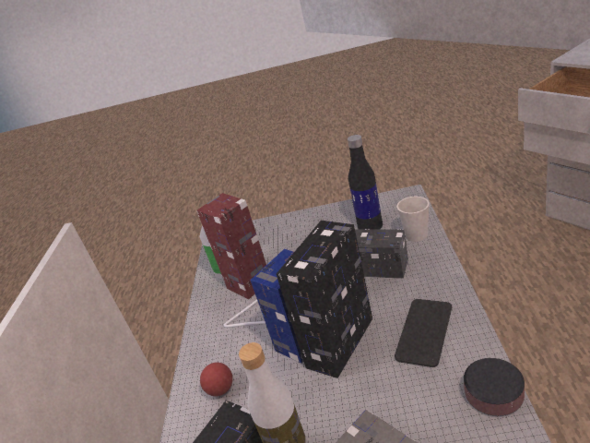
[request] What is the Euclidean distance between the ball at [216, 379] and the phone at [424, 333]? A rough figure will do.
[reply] Somewhere around 0.37 m.
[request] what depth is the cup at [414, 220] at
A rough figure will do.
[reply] Around 1.10 m.
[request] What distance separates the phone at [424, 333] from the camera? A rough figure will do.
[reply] Its depth is about 0.91 m.
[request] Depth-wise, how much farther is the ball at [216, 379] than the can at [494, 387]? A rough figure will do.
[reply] Around 0.12 m, I think.
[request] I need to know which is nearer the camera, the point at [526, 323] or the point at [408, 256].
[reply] The closer one is the point at [408, 256].
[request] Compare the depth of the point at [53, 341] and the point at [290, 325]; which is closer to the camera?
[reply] I'd say the point at [290, 325].
